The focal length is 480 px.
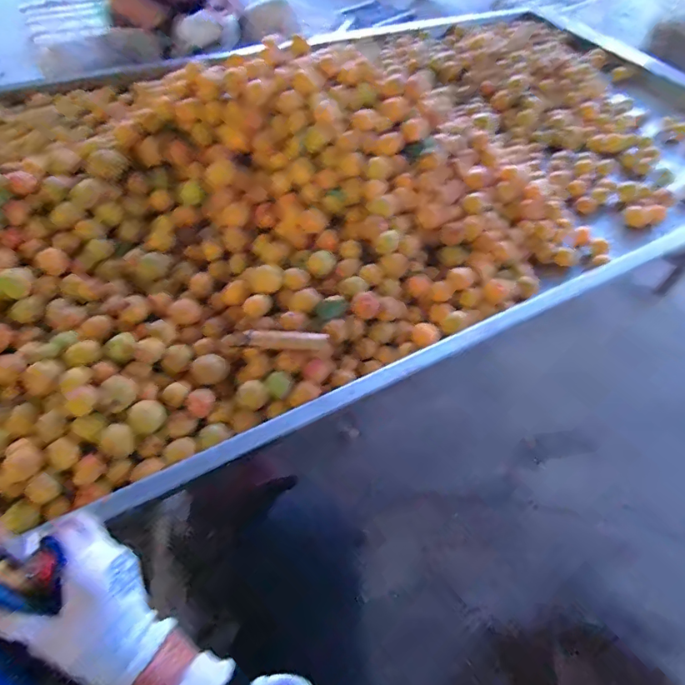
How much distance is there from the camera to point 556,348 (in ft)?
4.285

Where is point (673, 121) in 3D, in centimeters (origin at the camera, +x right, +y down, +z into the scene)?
(86.0, -57.5, 124.6)

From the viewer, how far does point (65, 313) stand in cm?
65.6

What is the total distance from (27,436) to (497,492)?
0.891 metres

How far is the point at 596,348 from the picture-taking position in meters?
1.300

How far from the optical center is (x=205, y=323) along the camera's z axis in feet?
2.201

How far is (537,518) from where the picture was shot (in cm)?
101.1

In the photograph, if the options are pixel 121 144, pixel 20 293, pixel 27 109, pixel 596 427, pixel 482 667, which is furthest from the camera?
pixel 596 427

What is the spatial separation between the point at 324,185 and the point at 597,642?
0.912 meters

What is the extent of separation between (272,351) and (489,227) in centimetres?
40.0

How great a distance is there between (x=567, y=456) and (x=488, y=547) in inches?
12.42

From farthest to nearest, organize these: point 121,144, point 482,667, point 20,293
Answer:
point 482,667
point 121,144
point 20,293

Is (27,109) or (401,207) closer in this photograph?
(401,207)

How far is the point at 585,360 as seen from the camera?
1282 millimetres

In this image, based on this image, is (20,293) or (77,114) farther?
(77,114)

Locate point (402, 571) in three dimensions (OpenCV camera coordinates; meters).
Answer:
(0.120, 0.461, 0.967)

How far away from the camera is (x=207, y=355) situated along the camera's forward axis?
632 mm

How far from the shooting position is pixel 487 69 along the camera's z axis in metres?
1.263

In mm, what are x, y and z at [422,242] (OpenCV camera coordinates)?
(129, -160, 773)

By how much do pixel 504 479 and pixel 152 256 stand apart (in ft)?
2.820

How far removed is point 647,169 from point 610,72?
0.450 m

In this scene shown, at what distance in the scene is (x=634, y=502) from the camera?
1.086 m

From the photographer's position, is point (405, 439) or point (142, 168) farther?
point (405, 439)
